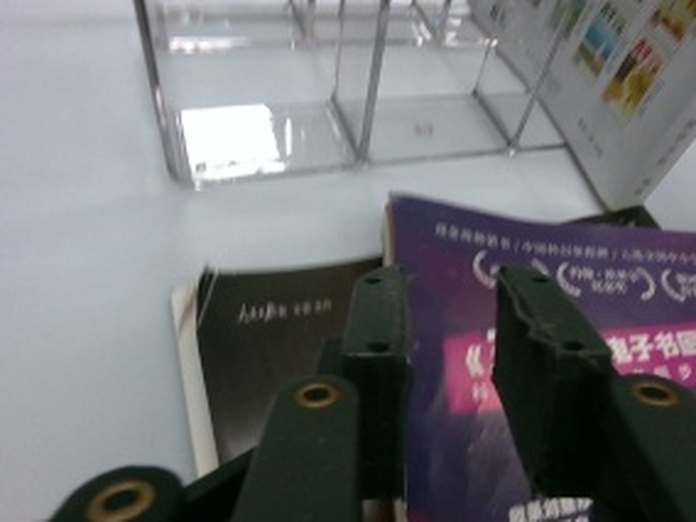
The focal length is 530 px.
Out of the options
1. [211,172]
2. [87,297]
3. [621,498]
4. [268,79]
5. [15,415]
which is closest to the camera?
[621,498]

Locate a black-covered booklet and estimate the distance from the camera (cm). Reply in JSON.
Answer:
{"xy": [270, 334], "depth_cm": 17.9}

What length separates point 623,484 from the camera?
0.064 metres

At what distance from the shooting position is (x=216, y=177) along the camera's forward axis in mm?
229

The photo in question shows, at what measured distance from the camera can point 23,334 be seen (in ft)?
0.576

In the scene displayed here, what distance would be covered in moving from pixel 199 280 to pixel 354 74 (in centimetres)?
15.4

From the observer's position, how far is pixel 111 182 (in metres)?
0.221

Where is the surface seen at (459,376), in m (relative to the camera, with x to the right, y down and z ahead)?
(0.034, 0.035, 0.159)

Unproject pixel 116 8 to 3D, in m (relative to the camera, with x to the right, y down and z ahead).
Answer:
(-0.124, -0.137, 0.305)

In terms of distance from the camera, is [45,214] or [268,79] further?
[268,79]

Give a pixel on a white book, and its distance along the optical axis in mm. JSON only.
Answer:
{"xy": [638, 62], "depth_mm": 223}

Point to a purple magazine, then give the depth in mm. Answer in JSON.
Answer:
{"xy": [648, 346], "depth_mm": 173}

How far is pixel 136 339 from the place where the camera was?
179 millimetres

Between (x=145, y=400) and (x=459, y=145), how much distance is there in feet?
0.586

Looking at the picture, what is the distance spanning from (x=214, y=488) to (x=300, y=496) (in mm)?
18

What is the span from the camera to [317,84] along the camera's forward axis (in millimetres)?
281

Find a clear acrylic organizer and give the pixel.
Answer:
(319,113)

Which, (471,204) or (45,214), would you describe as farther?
(471,204)

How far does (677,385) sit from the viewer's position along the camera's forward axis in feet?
0.220

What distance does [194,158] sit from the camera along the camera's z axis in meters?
0.235

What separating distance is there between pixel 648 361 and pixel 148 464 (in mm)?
160
